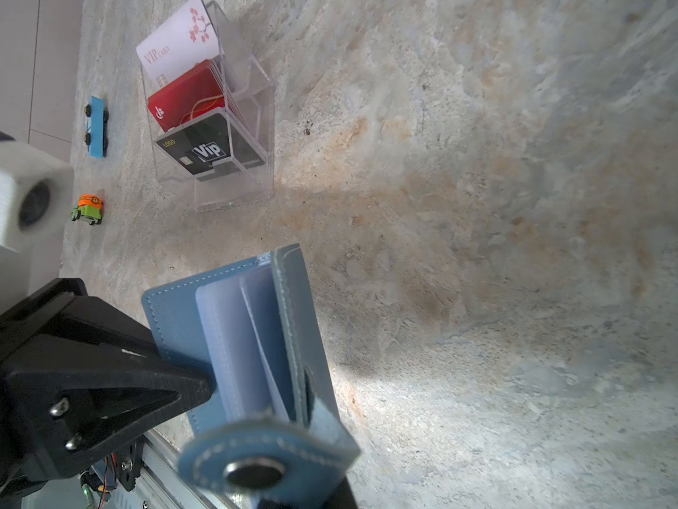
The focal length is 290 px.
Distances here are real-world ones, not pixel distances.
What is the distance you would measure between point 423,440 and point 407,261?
0.106 meters

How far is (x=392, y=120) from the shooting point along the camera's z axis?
0.680 ft

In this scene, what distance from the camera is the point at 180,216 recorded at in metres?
0.309

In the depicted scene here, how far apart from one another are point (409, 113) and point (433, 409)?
0.585 feet

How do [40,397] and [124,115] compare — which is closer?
[40,397]

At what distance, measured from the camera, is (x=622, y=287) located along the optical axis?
153 millimetres

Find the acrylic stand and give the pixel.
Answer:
[260,145]

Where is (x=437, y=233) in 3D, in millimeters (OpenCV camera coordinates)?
(60, -11, 189)

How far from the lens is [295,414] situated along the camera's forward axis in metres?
0.092

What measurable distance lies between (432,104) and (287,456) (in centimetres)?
20.0

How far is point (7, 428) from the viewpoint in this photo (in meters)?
0.096

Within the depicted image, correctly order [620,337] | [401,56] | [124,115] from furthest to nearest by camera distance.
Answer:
[124,115] > [401,56] > [620,337]

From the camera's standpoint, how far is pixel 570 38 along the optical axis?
0.170 metres

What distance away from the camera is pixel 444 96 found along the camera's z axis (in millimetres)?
194

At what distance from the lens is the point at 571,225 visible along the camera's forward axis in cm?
16.3

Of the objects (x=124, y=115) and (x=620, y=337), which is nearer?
(x=620, y=337)

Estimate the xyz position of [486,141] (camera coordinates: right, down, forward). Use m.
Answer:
(0.083, -0.059, 0.182)

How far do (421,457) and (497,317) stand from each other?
94 millimetres
